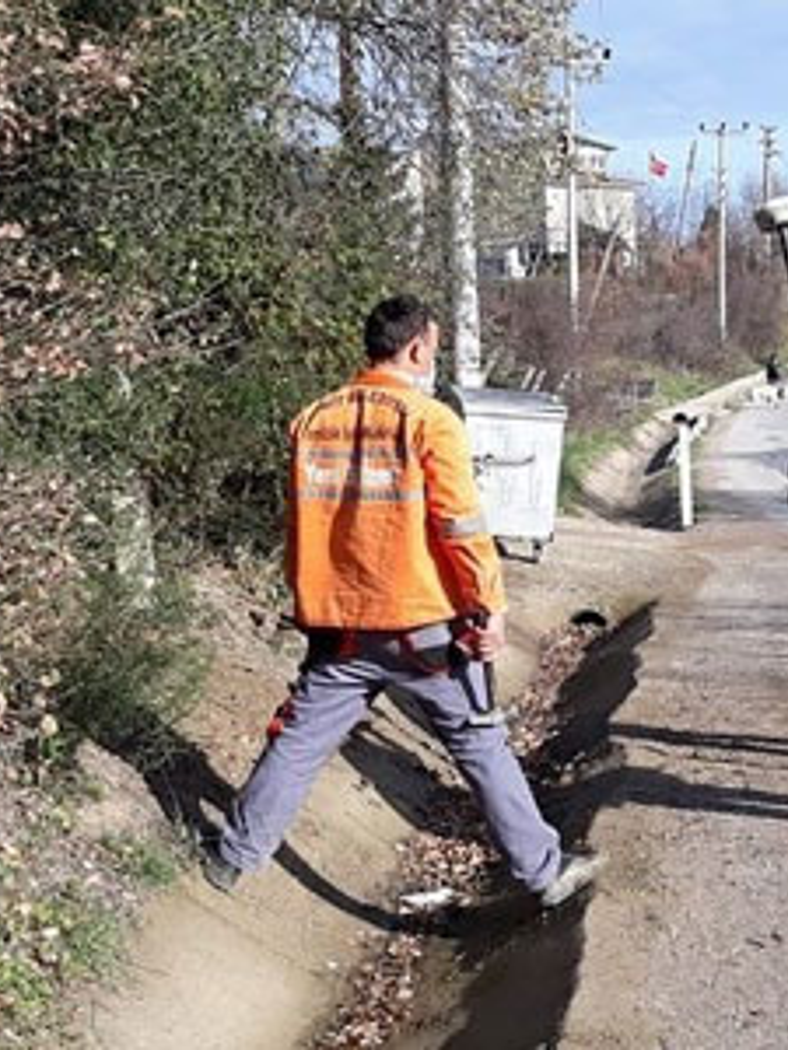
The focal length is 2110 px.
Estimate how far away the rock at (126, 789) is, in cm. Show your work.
Edge pixels: (103, 748), (104, 834)
Actual size ≈ 27.1 cm
Size in pixels = √((104 - 103)² + (834 - 748)²) = 86 px
Distance from the camera = focal length · actual size / size in pixels = 2110 · 27.1 / 86 = 664.9 cm
